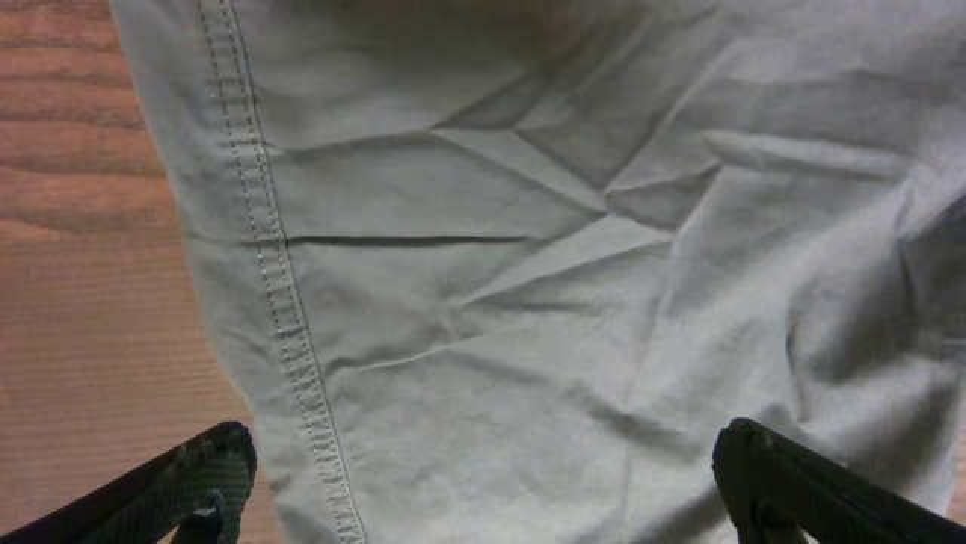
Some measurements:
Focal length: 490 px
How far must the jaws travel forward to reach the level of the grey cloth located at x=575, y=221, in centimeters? 10.6 cm
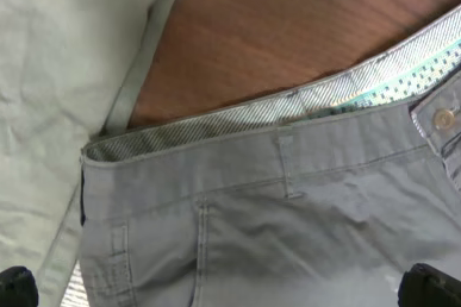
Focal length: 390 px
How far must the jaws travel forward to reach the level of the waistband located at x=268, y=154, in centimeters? 17.2 cm
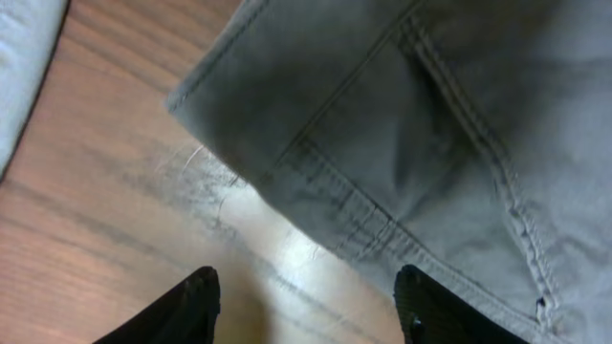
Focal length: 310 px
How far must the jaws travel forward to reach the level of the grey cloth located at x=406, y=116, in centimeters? 4.0 cm
